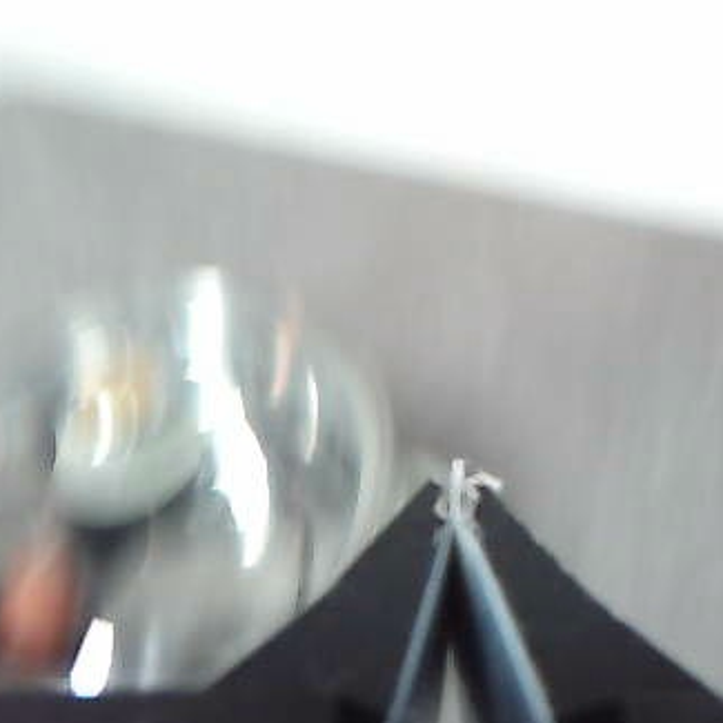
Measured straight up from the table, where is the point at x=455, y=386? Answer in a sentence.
The point at x=455, y=386 is 0.0 inches above the table.

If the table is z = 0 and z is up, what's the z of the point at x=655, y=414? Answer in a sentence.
The point at x=655, y=414 is 0.0 inches above the table.

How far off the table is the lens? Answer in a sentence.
The lens's height over the table is 20.2 inches.

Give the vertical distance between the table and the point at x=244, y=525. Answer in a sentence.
The point at x=244, y=525 is 0.9 inches above the table.

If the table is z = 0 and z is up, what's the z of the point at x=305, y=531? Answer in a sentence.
The point at x=305, y=531 is 1.1 inches above the table.

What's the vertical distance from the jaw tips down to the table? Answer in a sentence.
The fingertips are 15.8 inches off the table.

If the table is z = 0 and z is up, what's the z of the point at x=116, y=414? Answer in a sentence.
Measured up from the table, the point at x=116, y=414 is at 7.1 inches.

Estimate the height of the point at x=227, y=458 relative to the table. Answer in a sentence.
The point at x=227, y=458 is 2.1 inches above the table.

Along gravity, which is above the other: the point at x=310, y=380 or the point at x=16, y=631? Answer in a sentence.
Of the point at x=310, y=380 and the point at x=16, y=631, the point at x=310, y=380 is higher.

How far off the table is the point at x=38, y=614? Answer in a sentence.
Measured up from the table, the point at x=38, y=614 is at 3.1 inches.

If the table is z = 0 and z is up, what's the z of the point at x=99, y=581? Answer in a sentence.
Relative to the table, the height of the point at x=99, y=581 is 1.5 inches.

